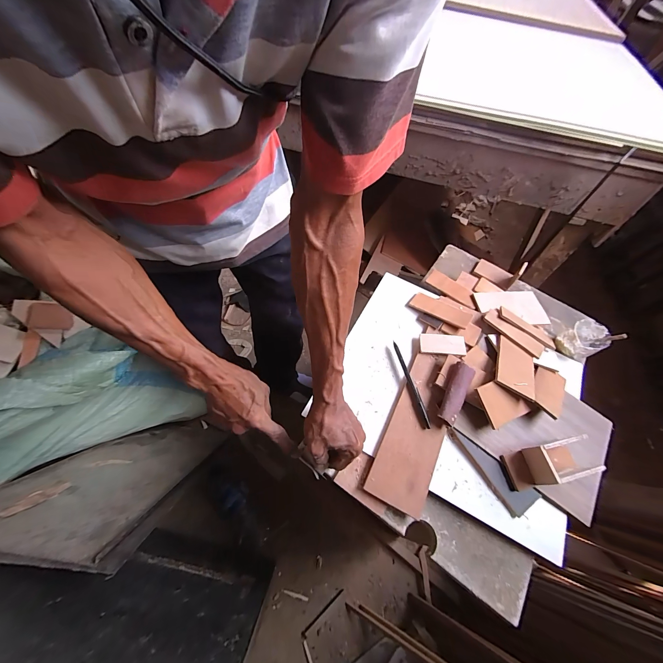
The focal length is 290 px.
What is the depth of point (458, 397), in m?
0.449
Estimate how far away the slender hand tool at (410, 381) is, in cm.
48.6
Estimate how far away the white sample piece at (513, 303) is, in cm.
58.8
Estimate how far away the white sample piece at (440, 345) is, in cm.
51.8
